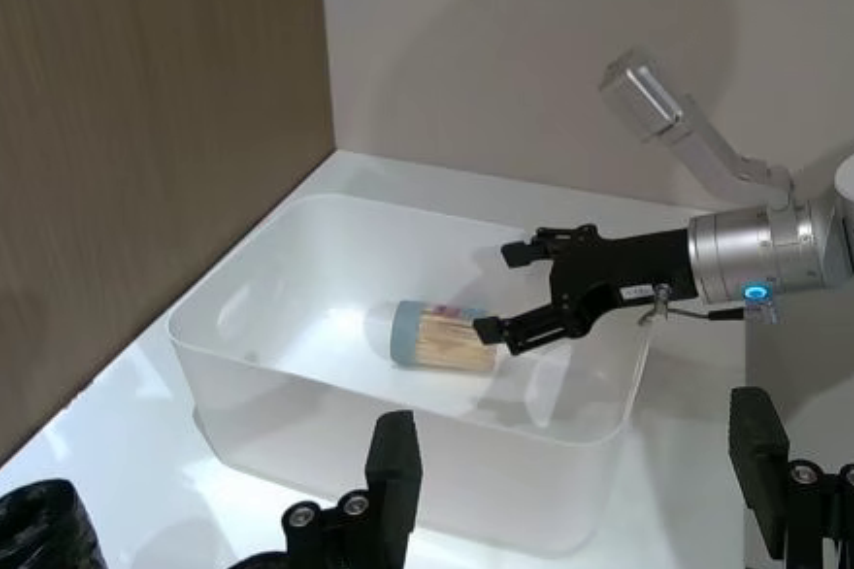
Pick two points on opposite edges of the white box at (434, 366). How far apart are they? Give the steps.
Physical size ≈ 33.0 cm
Opposite edges: (183, 299), (627, 419)
Size in pixels = √((627 − 183)² + (419 − 299)²) = 460 px
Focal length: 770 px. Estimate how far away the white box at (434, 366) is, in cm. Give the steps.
Distance from the camera = focal length × physical size / size in pixels = 770 × 33.0 / 460 = 55.2 cm
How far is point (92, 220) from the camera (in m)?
0.568
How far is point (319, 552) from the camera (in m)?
0.149
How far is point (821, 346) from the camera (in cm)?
91.9
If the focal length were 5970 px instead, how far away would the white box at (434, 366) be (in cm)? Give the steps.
Distance from the camera = focal length × physical size / size in pixels = 5970 × 33.0 / 460 = 428.3 cm
